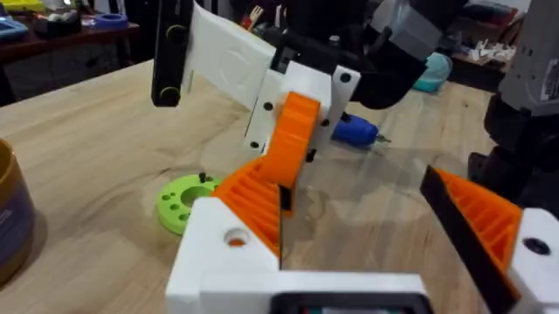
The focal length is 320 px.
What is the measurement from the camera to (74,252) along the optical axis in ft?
1.02

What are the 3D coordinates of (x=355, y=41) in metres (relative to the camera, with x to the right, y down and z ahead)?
(0.067, -0.100, 0.268)

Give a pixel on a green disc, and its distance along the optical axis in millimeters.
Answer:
(185, 200), 370 millimeters

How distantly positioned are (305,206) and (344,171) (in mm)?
104

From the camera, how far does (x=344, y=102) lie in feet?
0.77

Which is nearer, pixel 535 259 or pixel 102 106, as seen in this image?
pixel 535 259

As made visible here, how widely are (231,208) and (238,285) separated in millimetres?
44

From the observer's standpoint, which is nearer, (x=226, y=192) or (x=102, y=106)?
(x=226, y=192)

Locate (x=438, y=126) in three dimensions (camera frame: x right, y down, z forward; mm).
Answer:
(326, -69, 641)

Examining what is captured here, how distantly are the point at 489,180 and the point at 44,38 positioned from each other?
1479mm

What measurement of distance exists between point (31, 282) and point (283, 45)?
29.9cm

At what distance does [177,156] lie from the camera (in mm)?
456

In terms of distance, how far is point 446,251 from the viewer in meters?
0.37

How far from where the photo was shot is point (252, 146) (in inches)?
10.70

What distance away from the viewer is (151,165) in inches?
17.03

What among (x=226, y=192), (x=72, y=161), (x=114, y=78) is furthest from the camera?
(x=114, y=78)

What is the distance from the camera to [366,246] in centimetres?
36.4

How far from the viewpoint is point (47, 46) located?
119.1 cm
